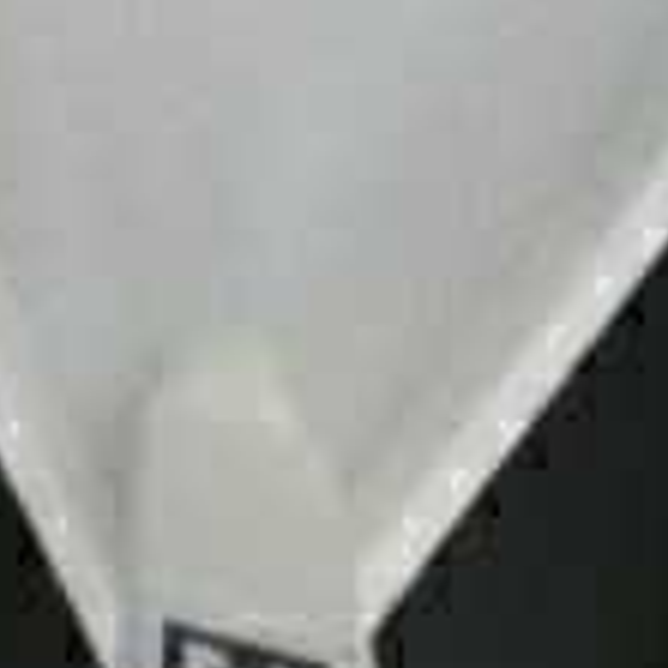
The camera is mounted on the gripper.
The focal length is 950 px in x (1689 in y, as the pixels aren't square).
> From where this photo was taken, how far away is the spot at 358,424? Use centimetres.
About 19.5 centimetres from the camera.
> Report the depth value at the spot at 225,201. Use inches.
The depth is 7.4 inches.
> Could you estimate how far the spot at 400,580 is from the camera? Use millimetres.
The camera is 171 millimetres from the spot at 400,580.
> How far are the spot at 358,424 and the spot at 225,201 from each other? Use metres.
I'd say 0.037 metres.
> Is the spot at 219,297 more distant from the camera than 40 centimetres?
No
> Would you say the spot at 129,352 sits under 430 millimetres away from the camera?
Yes
